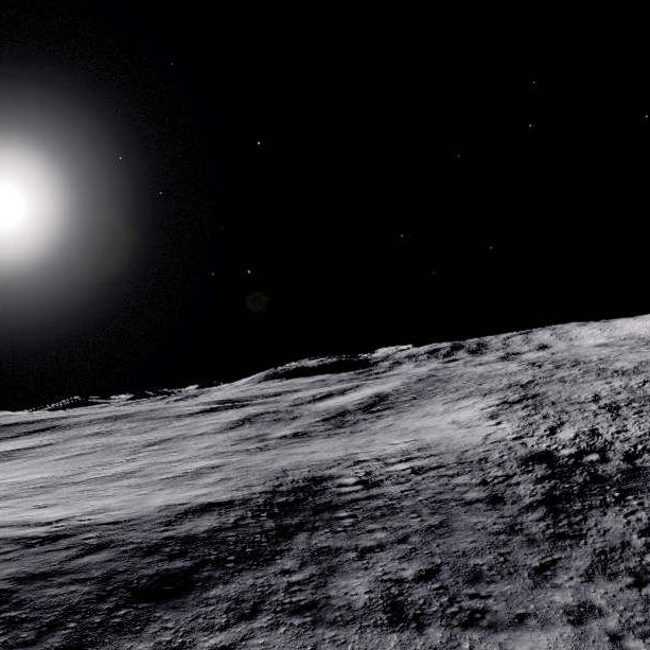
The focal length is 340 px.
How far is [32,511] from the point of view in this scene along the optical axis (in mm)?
15870

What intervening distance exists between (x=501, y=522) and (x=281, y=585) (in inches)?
333

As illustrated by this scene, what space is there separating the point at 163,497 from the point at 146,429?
37495mm

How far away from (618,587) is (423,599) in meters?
5.19

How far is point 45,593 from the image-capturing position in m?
9.24

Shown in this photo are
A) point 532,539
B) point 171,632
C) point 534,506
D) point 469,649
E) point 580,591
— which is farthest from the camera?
point 534,506

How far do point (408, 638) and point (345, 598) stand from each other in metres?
1.99

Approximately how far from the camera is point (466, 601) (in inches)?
341

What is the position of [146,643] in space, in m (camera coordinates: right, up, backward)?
(-4.01, -7.22, -7.54)

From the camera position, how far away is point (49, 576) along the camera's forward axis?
10.0 m

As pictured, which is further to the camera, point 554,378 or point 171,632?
point 554,378

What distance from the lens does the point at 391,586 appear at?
9367 millimetres

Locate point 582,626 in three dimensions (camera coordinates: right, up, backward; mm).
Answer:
(5975, -7038, -7743)

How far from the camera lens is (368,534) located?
12385mm

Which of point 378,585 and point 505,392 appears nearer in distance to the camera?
point 378,585

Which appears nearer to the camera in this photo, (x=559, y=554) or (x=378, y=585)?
(x=378, y=585)

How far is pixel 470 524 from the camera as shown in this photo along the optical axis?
12654 millimetres

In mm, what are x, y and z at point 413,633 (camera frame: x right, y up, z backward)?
(2036, -7185, -7721)

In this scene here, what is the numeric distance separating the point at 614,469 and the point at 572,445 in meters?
3.98

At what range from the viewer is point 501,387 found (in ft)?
146

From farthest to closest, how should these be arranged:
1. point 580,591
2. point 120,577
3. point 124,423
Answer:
point 124,423
point 120,577
point 580,591

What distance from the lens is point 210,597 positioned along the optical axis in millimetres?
9180

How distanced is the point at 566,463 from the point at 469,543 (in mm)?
10039
